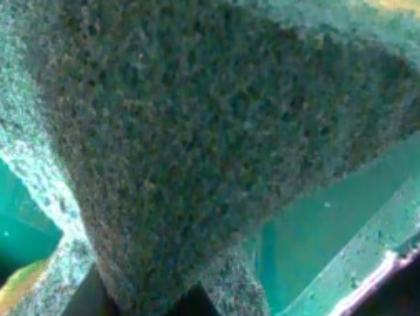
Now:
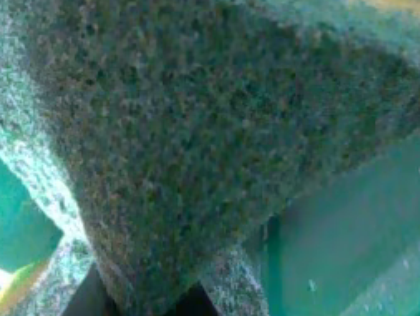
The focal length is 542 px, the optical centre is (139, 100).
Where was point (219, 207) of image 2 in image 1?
on the gripper
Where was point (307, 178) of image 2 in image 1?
on the gripper
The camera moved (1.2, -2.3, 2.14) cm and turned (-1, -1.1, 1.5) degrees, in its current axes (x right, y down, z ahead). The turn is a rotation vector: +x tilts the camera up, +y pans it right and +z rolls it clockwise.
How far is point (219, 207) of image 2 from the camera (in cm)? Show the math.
In image 1: it moves with the camera, so can't triangulate
Depth ≈ 7.3 cm
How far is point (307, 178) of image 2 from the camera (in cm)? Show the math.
In image 1: it moves with the camera, so can't triangulate
Depth ≈ 7.2 cm
